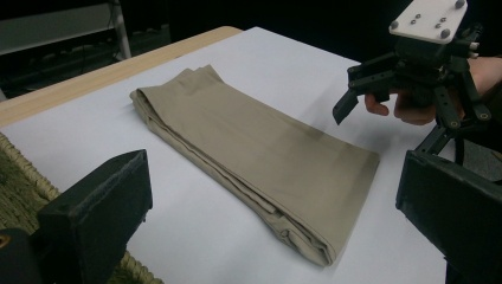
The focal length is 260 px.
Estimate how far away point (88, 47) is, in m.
1.89
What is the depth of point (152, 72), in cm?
46.7
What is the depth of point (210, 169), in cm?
30.6
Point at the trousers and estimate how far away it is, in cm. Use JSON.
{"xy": [255, 155], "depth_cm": 32.9}
